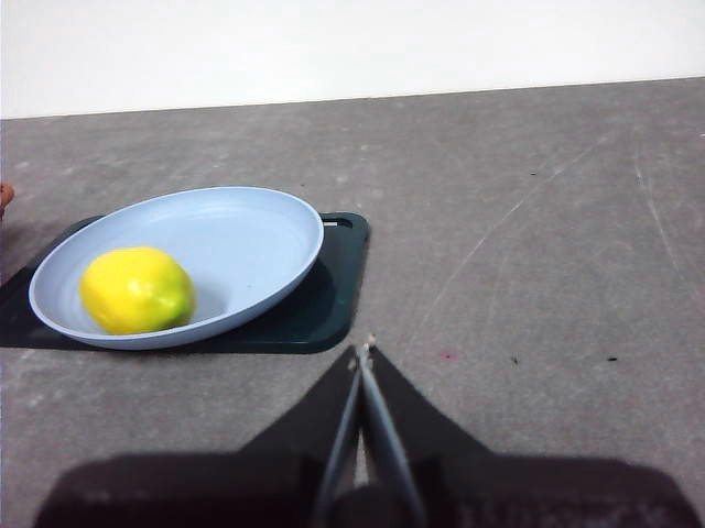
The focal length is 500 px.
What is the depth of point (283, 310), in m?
0.325
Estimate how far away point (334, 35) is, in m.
0.680
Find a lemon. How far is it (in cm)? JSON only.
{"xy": [136, 290], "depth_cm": 27.3}
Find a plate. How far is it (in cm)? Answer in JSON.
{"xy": [246, 242], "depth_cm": 39.1}
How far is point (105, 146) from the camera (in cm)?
63.8
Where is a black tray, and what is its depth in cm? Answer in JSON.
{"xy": [312, 319], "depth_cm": 31.5}
